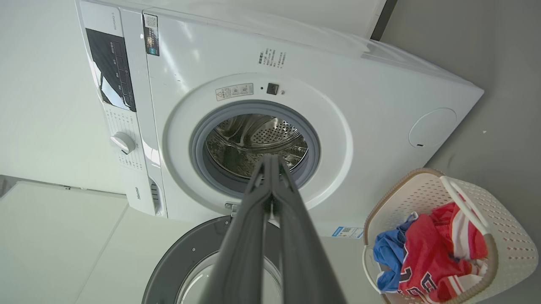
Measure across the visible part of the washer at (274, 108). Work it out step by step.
Real size ≈ 80.7 cm
Edge pixels: (110, 139), (456, 76)
Size in the image = √((456 − 110)² + (139 − 76)²) = 352 px
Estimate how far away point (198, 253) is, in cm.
58.7
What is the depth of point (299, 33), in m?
0.48
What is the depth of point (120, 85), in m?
0.42
